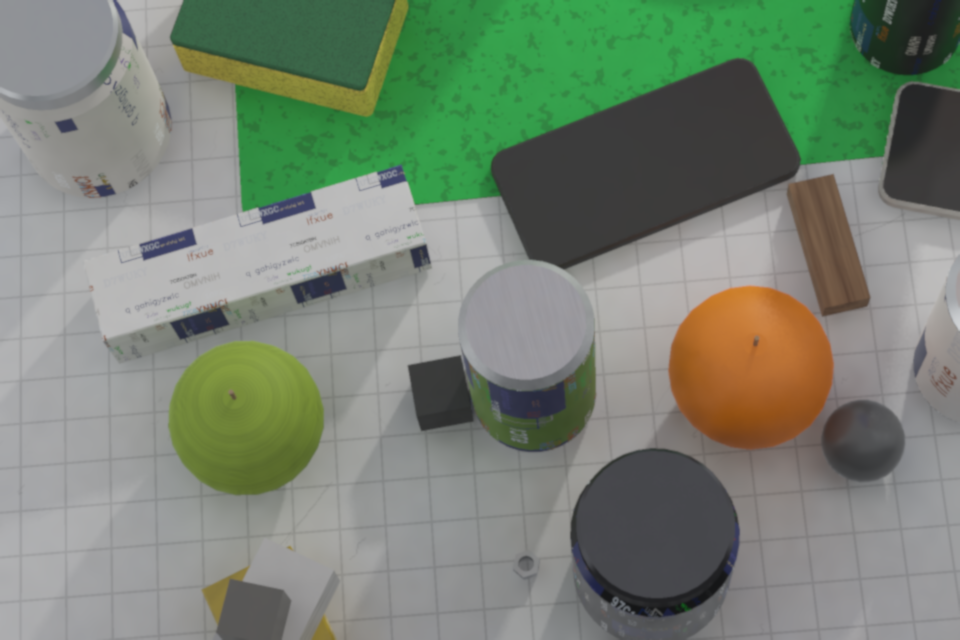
Depth to the block at x=440, y=393, please. (in centimeters) Number only. -> 109.2
For this image, determine the depth of the point at x=181, y=415. (in centimeters) Number only. -> 106.0
What's the distance from my viewpoint to the can at x=529, y=354, in centimeters? Number only. -> 99.8
